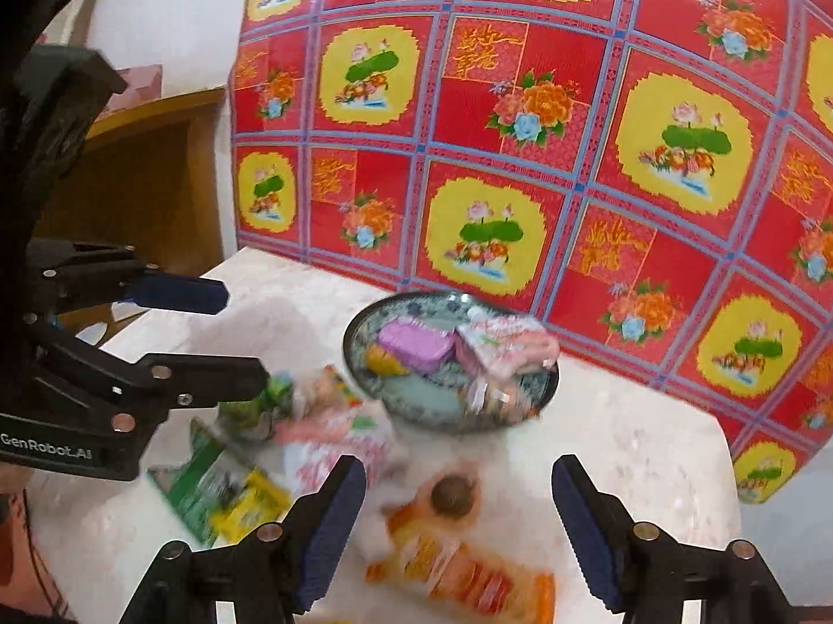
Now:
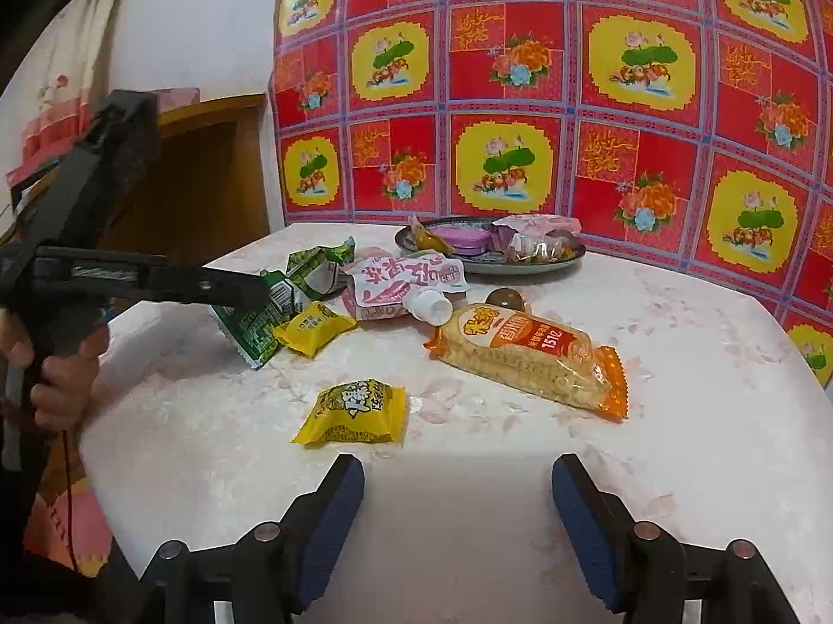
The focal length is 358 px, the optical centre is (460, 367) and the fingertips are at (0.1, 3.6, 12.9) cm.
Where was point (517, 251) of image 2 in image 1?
[478, 405]
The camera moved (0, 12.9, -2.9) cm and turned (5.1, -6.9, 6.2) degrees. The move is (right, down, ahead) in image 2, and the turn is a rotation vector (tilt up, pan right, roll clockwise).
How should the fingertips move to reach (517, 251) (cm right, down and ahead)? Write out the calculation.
Same point in image 1: (478, 405)
Lens distortion: small
Without the rotation = (478, 405) rotated by (-5.1, 6.9, -6.2) degrees = (528, 434)
Disparity in y = 434 - 251 = 183 px
Pixels from centre = 434 - 367 = 67 px
Depth = (focal length * move down - pixels from centre * move ahead) / disparity = (358 * 12.9 - 67 * (-2.9)) / 183 = (4618.2 - (-194.3)) / 183 = 4812.5 / 183 = 26.3 cm
Right of the camera: about 4.4 cm
Down from the camera: about -8.9 cm
From the fingertips = (right, down, depth) - fingertips = (4.4, -8.9, 26.3) - (0.1, 3.6, 12.9) = (4.3, -12.5, 13.4) cm
If I closed now, would that point be between the fingertips? no
